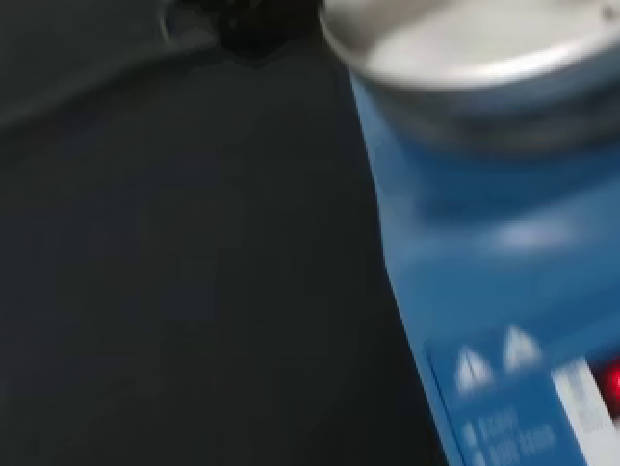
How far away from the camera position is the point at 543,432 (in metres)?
0.28

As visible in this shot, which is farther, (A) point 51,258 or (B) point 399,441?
(A) point 51,258

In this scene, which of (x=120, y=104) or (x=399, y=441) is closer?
(x=399, y=441)

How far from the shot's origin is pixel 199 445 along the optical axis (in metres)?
0.38

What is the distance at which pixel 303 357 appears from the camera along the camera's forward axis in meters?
0.38

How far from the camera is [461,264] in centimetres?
32.0

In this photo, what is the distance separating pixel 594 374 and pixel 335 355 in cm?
10.8

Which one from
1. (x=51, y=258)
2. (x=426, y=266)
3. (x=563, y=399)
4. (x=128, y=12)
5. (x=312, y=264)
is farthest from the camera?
(x=128, y=12)

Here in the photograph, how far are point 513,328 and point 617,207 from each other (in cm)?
4.3

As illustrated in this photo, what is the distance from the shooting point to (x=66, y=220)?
497 millimetres

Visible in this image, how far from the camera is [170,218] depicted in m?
0.46

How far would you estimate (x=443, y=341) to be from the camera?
30.9cm

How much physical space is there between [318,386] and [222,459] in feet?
0.12

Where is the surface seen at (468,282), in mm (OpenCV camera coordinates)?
(43, 13, 316)

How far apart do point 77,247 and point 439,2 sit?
0.22 meters

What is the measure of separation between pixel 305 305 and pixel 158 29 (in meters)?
0.22

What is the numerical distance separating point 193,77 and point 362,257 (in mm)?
164

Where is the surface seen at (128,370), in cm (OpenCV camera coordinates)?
(-6.2, 4.7, 41.7)

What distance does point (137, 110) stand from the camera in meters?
0.53

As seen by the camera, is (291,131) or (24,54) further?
(24,54)

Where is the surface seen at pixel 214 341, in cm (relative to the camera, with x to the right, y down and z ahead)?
(-3.2, 3.7, 40.4)

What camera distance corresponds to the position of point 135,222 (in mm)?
473

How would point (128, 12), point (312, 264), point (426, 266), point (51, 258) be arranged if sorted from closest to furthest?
point (426, 266), point (312, 264), point (51, 258), point (128, 12)
